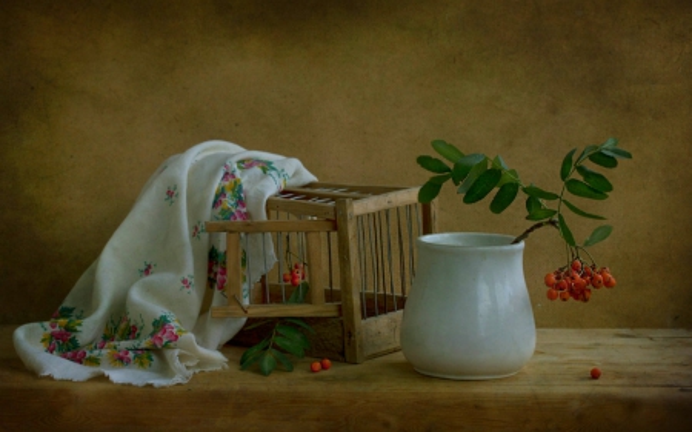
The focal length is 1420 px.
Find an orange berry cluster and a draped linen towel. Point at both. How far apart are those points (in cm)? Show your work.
Orange berry cluster: pixel (577, 282), depth: about 130.5 cm
Draped linen towel: pixel (162, 274), depth: about 142.5 cm
Gap in the image plane: about 39.6 cm
Depth gap = 142.5 - 130.5 = 12.0 cm
Straight-line distance = sqrt(gap in the image plane^2 + depth gap^2) = sqrt(39.6^2 + 12.0^2) = 41.4 cm
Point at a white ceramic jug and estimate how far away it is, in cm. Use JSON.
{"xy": [468, 308], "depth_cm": 130.7}
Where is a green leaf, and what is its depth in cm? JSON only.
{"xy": [583, 189], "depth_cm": 131.4}
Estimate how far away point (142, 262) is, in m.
1.453
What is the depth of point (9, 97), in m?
1.623
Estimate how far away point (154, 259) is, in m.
1.452
